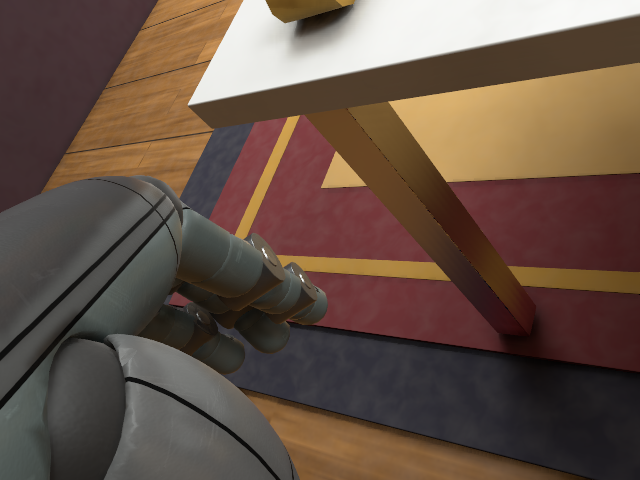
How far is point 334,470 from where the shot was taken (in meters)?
1.160

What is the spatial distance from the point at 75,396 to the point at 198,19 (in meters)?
2.877

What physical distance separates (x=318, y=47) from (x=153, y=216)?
1.468 feet

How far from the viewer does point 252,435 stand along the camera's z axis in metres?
0.095

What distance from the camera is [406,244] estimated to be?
4.306ft

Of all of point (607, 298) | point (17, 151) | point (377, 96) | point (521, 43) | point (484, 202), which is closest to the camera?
point (521, 43)

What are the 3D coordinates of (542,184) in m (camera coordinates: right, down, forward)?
(0.441, -0.110, 1.194)

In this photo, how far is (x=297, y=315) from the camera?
0.225m

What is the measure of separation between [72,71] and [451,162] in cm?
214.9

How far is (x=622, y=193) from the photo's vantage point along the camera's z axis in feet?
3.568

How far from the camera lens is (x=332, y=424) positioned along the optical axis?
121.6 cm

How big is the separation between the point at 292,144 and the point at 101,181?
1.646 metres

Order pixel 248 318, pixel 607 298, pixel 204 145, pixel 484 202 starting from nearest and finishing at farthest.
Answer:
pixel 248 318, pixel 607 298, pixel 484 202, pixel 204 145

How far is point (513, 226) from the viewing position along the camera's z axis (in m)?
1.182

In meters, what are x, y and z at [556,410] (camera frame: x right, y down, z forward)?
(0.382, 0.275, 0.972)

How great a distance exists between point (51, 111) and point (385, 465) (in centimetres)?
234.1

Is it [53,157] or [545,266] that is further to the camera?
[53,157]

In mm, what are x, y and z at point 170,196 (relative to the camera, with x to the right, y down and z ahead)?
(-37, -11, 148)

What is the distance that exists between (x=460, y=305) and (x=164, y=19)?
241.4cm

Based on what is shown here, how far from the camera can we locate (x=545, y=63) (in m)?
0.410

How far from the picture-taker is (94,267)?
9.9 centimetres

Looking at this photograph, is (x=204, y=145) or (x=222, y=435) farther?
(x=204, y=145)

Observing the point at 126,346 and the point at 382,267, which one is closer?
the point at 126,346
